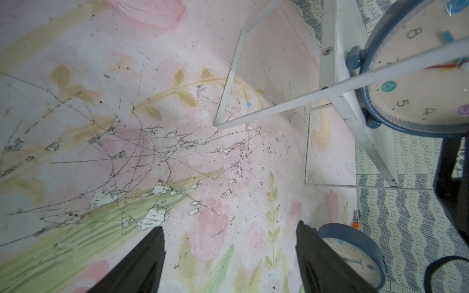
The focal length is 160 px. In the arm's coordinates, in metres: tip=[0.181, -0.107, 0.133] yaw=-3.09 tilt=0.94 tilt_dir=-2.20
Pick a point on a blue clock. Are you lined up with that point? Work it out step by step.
Blue clock: at (359, 250)
Spot straight below the gripper: (160, 208)
Offset right in the image ≈ 0.335 m
Offset up in the image ≈ -0.092 m
Image right, in the arm's axes = (cos(yaw), sin(yaw)) = (cos(-3.09), sin(-3.09)) = (-0.999, -0.052)
Image up, in the arm's axes = (-sin(yaw), cos(yaw)) = (0.052, -0.999)
Move = offset right × image right + offset up × image up = 0.335 × (-0.999, -0.052) + (-0.092) × (0.052, -0.999) = (-0.339, 0.074) m
Goal = tip + move = (0.181, -0.107) + (-0.339, 0.074) = (-0.158, -0.033) m
Length of the move = √((-0.339)² + 0.074²) = 0.347 m
Lined up (within 0.02 m)? 0.347 ≥ 0.02, so no
